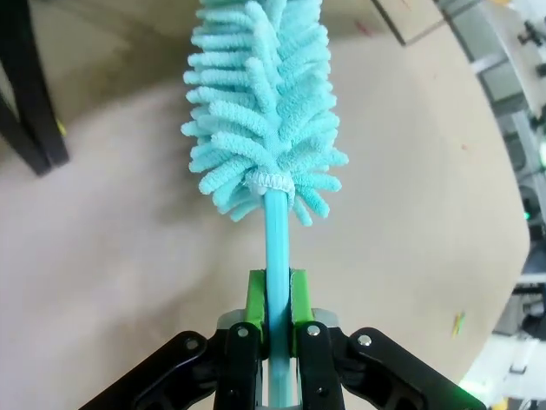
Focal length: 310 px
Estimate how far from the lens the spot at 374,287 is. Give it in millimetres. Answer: 266 millimetres
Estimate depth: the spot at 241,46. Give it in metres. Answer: 0.139 metres
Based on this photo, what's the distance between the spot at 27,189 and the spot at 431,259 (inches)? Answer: 14.5 inches
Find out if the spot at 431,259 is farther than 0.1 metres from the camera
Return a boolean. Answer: True
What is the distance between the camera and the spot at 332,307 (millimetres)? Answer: 243 millimetres
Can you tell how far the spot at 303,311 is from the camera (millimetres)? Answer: 120 millimetres
